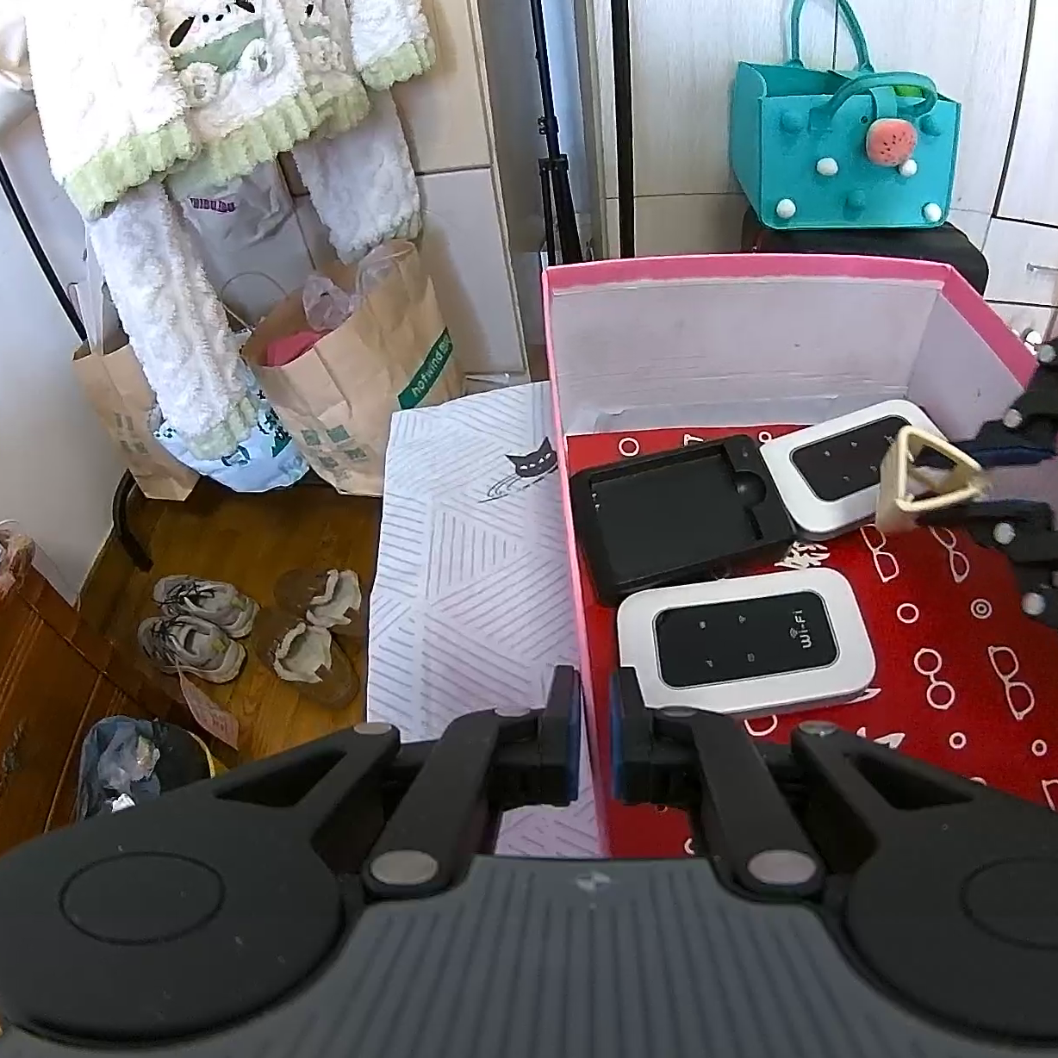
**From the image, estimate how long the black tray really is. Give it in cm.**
9.1 cm

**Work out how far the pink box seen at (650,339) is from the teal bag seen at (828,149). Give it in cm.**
59.2 cm

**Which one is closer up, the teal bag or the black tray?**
the black tray

